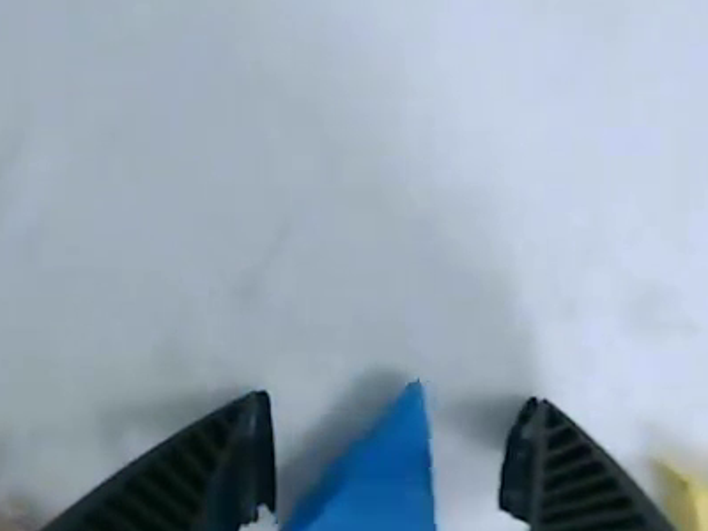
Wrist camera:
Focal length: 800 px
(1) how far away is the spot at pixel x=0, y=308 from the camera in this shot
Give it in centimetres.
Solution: approx. 11.3 cm
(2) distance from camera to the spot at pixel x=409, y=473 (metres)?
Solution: approx. 0.113 m
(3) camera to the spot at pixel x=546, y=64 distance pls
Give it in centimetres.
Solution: approx. 11.5 cm
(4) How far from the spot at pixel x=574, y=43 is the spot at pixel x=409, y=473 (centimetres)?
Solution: approx. 6.5 cm
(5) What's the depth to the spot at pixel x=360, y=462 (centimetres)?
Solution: approx. 11.3 cm
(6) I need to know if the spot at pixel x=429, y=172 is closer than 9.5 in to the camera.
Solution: yes
